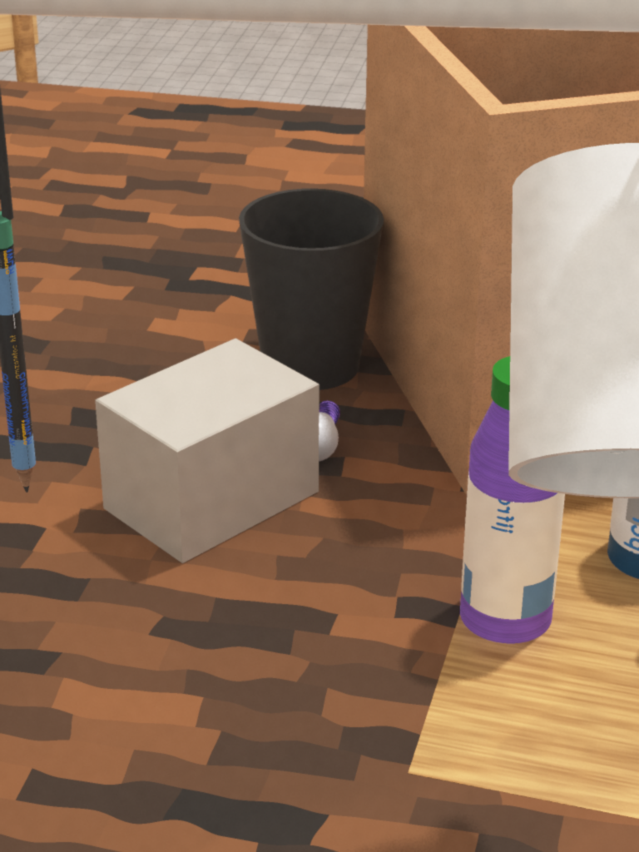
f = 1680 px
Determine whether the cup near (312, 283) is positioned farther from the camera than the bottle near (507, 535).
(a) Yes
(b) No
(a)

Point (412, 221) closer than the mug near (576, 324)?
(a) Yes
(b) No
(b)

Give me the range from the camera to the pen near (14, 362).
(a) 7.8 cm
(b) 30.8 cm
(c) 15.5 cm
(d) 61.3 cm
(d)

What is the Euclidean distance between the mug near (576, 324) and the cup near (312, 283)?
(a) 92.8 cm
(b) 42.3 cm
(b)

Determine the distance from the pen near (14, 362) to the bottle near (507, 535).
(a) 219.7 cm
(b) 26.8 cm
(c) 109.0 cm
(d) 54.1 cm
(b)

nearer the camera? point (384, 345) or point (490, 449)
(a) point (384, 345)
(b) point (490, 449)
(b)

